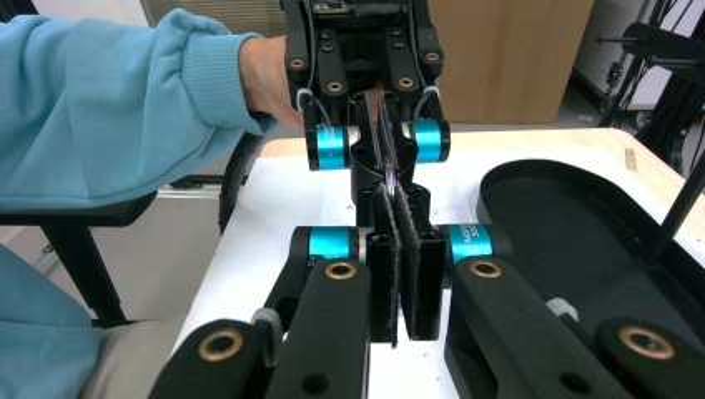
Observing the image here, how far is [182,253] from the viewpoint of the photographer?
4.307 ft

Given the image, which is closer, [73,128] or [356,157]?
[356,157]

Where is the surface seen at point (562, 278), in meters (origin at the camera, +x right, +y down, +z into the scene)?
(0.197, 0.075, 0.337)

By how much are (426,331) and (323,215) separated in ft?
1.14

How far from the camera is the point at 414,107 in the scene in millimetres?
147

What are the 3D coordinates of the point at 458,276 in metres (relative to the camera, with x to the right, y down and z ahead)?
(0.020, 0.015, 0.070)

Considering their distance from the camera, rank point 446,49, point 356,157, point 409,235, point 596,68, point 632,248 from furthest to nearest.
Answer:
point 596,68 → point 446,49 → point 632,248 → point 356,157 → point 409,235

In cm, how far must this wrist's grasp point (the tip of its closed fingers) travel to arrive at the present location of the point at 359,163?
1.9

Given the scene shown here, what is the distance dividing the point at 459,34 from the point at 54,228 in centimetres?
172.2

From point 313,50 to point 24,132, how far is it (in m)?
0.28

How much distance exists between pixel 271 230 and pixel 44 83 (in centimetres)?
23.7

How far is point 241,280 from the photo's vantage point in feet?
1.18

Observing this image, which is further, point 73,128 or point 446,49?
point 446,49

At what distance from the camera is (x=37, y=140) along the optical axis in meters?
0.28

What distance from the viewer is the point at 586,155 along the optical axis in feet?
1.65

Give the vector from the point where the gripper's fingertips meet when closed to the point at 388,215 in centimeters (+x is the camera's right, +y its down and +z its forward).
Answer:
(0.0, -0.2, -2.1)

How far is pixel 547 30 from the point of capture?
1.65 m

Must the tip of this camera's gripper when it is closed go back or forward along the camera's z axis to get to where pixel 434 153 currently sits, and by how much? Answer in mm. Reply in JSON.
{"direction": "forward", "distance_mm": 19}

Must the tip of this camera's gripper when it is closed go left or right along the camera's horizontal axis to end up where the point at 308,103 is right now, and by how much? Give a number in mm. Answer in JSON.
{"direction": "left", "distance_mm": 27}

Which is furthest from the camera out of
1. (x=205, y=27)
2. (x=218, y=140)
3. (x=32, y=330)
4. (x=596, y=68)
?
(x=596, y=68)

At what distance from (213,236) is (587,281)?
50.48 inches

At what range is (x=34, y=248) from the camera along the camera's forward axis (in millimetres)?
1374

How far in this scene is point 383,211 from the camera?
0.301ft

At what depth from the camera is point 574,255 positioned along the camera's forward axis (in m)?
0.36

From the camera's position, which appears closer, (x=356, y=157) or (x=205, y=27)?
(x=356, y=157)

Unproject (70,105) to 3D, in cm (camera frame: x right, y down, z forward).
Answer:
(-21.5, -7.1, 27.4)

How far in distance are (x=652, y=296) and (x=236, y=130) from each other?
388 mm
